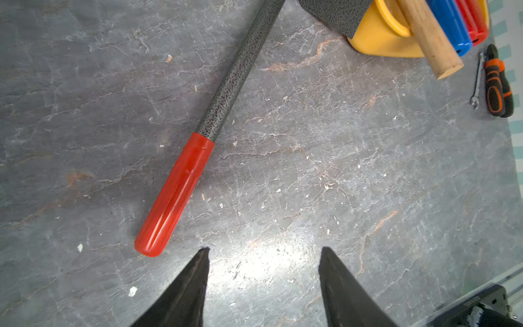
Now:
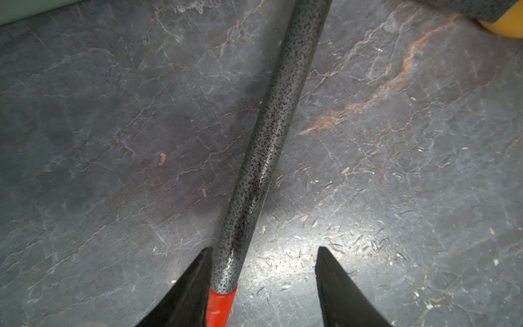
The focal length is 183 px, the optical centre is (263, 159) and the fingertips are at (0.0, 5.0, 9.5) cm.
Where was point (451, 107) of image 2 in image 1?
[338, 79]
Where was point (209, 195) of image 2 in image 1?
[199, 91]
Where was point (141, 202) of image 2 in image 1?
[146, 83]
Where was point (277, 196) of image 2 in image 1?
[244, 102]
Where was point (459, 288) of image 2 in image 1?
[342, 179]
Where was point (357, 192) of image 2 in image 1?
[291, 111]
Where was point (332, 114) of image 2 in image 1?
[280, 64]
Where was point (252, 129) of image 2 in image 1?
[232, 59]
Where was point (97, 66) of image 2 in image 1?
out of view
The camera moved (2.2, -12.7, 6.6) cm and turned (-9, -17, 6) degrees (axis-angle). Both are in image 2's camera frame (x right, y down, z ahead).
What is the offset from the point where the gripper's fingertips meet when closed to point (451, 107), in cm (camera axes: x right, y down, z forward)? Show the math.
Same point in image 1: (338, 79)
Lens distortion: small, but non-square pixels can throw off triangulation
Depth ≈ 14.4 cm
Right of the camera ≈ 14.9 cm
Down from the camera ≈ -3.8 cm
From the fingertips = (right, down, depth) - fingertips = (14.9, -3.8, 14.4) - (0.0, 5.0, 9.5) = (14.9, -8.8, 4.9) cm
Between the fingers? no
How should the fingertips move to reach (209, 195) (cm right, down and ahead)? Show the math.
Same point in image 1: (199, 91)
Lens distortion: small
Corrected for the turn = (199, 91) rotated by (9, 17, -6) degrees = (245, 66)
Disparity in y = 66 - 195 = -129 px
Pixels from centre = 66 - 159 = -93 px
Depth = (focal length × move down - pixels from centre × move ahead) / disparity = (183 × (-12.7) - (-93) × 6.6) / (-129) = (-2324.1 - (-613.8)) / (-129) = -1710.3 / (-129) = 13.3 cm
Right of the camera = (x - centre x) × depth / focal length = (209 - 263) × 13.3 / 183 = -3.9 cm
Down from the camera = (y - centre y) × depth / focal length = (195 - 159) × 13.3 / 183 = 2.6 cm
From the fingertips = (right, down, depth) - fingertips = (-3.9, 2.6, 13.3) - (0.0, 5.0, 9.5) = (-3.9, -2.4, 3.8) cm
Between the fingers? no
